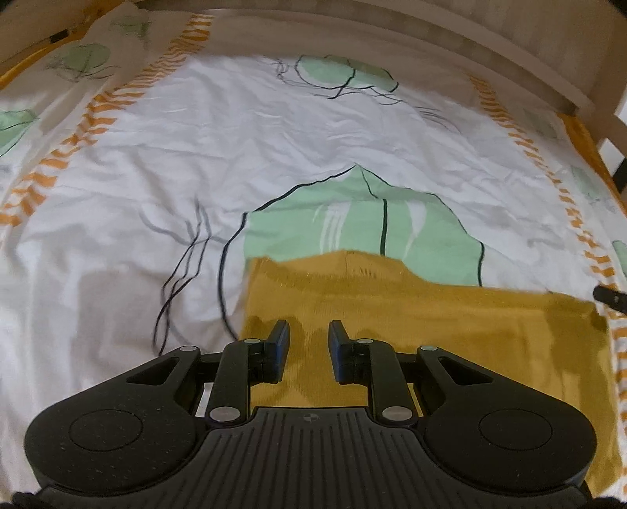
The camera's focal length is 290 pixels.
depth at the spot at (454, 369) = 8.2 cm
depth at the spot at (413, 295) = 22.9 cm
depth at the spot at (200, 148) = 31.7 cm
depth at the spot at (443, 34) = 66.2 cm
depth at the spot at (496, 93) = 64.1 cm
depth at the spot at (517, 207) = 33.0 cm
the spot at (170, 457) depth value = 4.3 cm
